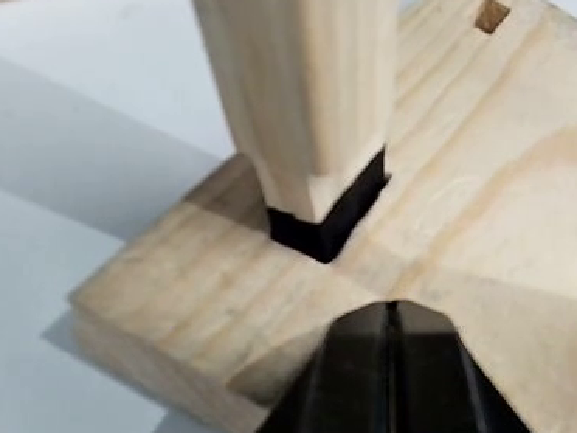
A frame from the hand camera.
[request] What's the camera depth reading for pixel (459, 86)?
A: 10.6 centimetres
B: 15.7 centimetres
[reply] B: 15.7 centimetres
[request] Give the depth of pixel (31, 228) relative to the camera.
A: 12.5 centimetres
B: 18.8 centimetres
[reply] A: 12.5 centimetres
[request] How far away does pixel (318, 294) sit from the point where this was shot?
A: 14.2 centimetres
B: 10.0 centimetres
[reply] B: 10.0 centimetres
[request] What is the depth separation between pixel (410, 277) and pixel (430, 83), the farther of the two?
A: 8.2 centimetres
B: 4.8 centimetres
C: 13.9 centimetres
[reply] B: 4.8 centimetres
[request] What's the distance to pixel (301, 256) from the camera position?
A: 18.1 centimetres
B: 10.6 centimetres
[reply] B: 10.6 centimetres
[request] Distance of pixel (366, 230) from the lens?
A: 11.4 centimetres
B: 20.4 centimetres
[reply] A: 11.4 centimetres
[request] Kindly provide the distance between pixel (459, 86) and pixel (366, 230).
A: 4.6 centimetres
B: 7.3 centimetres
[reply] B: 7.3 centimetres
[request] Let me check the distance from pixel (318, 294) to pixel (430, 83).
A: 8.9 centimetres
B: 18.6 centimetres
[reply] A: 8.9 centimetres
